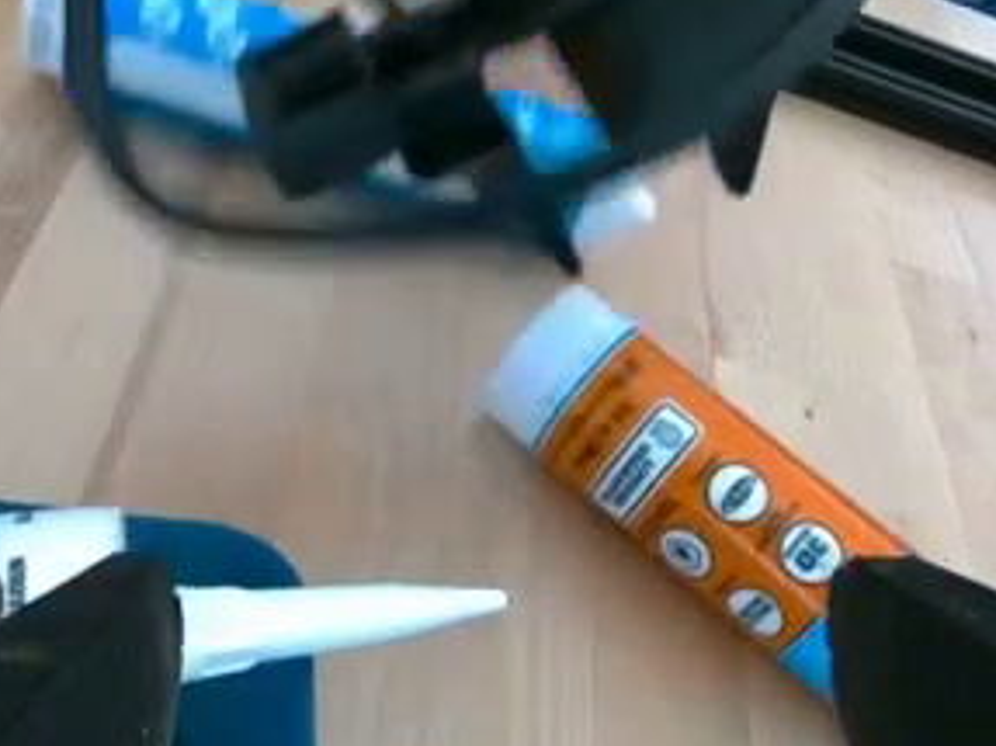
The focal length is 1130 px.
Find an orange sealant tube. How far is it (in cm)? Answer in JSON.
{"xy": [740, 518], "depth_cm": 30.6}
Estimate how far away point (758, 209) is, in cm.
48.3
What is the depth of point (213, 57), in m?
0.357
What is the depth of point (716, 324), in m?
0.424
